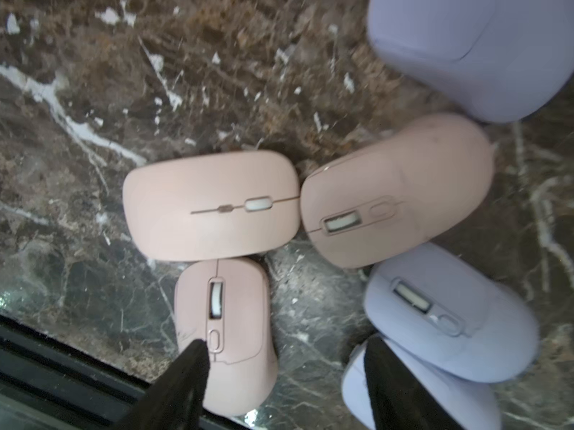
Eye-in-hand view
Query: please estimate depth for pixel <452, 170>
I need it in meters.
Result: Somewhere near 0.114 m.
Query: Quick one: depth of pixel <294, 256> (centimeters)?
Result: The camera is 16.5 cm from pixel <294, 256>.
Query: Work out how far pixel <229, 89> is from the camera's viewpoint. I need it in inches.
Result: Roughly 5.8 in from the viewpoint.
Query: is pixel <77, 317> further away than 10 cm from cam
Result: Yep.
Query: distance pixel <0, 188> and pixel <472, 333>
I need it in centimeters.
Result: Estimated: 30.7 cm.
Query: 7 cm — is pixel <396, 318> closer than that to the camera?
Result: Nope.
